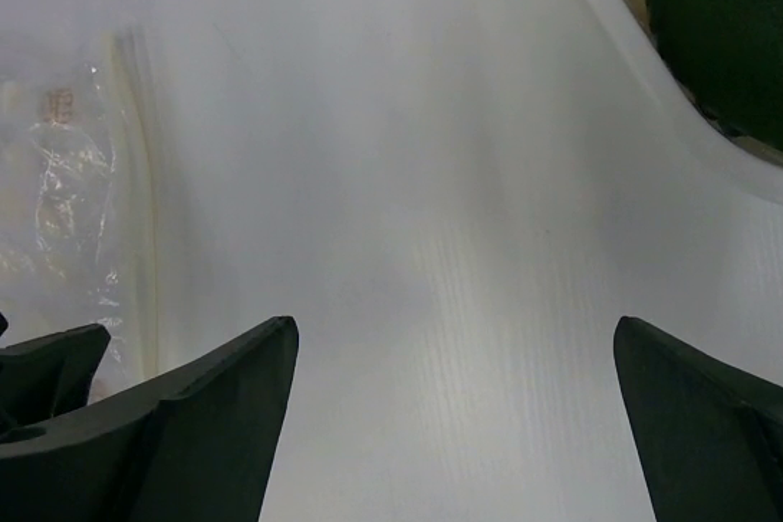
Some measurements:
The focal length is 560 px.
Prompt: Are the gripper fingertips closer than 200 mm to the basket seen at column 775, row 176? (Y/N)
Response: Y

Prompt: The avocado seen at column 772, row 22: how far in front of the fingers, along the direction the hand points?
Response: Approx. 78 mm.

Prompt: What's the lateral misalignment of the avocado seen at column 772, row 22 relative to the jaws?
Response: Should be 95 mm right.

